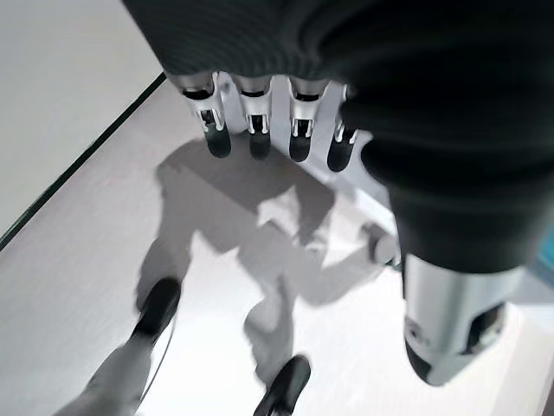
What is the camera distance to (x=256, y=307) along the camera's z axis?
674 millimetres

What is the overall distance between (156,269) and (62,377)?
274 millimetres

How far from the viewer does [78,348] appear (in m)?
0.56

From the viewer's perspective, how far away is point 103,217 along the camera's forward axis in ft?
1.97

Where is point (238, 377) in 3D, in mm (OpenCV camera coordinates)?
(-80, 358, 641)

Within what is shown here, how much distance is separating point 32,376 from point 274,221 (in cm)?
60.6

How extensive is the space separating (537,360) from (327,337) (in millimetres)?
774

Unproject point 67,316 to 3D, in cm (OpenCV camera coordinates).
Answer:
(-42.8, 18.6, 56.5)

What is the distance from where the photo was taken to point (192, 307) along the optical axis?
63.4cm

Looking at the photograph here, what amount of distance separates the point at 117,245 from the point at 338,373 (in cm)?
63.9

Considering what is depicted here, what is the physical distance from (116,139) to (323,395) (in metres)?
0.80

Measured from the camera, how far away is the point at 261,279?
0.68 m

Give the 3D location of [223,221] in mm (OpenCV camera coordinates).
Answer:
(-122, -18, 670)

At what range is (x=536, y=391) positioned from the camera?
2.869ft

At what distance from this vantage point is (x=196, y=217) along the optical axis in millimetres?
653

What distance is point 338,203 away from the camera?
0.75 metres

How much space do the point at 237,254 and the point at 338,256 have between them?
0.29 metres

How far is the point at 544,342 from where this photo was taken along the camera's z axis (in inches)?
35.63

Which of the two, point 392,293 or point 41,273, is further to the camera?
point 392,293
